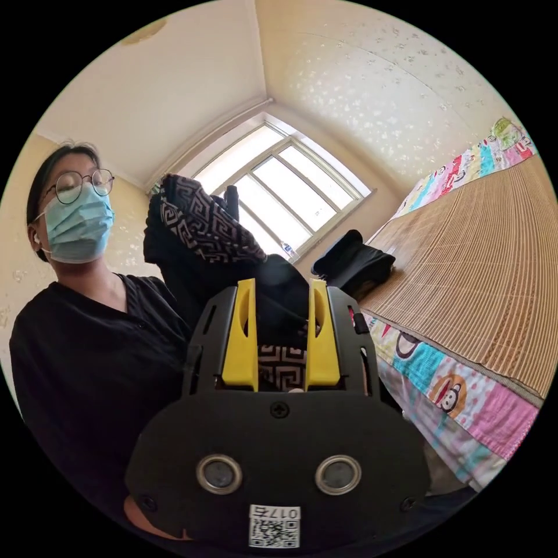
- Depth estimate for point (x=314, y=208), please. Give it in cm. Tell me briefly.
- The range from the camera to point (x=314, y=208) is 240 cm.
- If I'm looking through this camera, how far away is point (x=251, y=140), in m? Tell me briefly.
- Point (x=251, y=140) appears at a camera distance of 2.52 m.
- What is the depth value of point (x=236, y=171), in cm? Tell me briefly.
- Point (x=236, y=171) sits 258 cm from the camera.
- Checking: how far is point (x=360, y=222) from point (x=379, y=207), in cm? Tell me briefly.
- Going straight from point (x=360, y=222) to point (x=379, y=207) covers 44 cm.
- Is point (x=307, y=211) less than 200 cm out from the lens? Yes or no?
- no
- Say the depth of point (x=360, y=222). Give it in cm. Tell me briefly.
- Measured from the camera, point (x=360, y=222) is 209 cm away.
